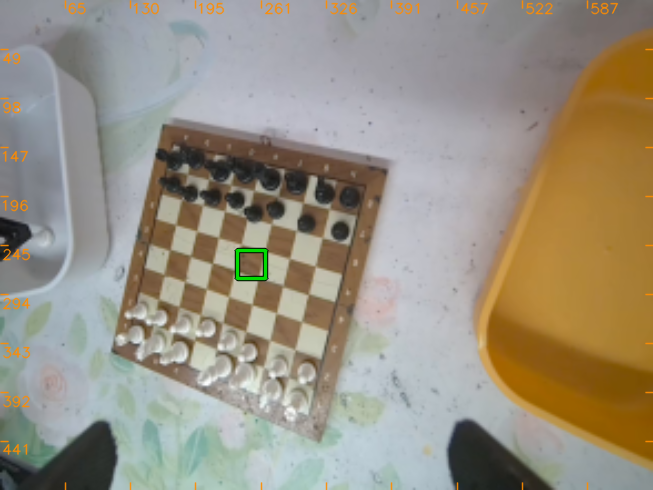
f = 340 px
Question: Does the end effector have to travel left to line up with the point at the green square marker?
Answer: Yes.

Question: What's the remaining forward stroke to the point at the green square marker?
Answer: Approximately 23.0 cm.

